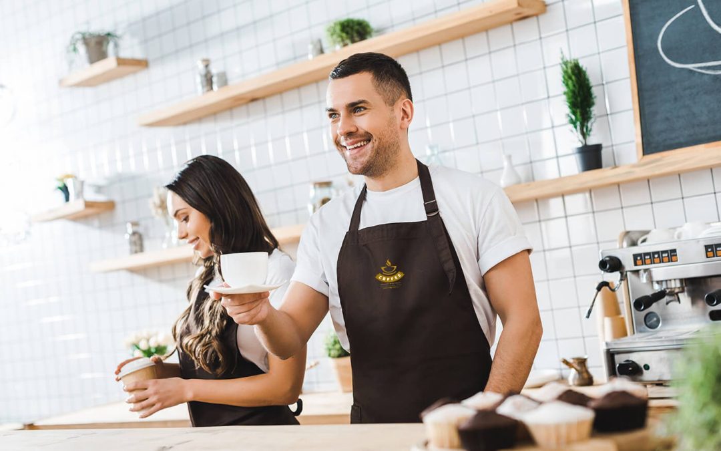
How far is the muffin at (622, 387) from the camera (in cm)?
108.7
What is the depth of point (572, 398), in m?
1.09
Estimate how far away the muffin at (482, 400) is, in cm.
111.9
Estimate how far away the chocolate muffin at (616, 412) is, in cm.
103.4
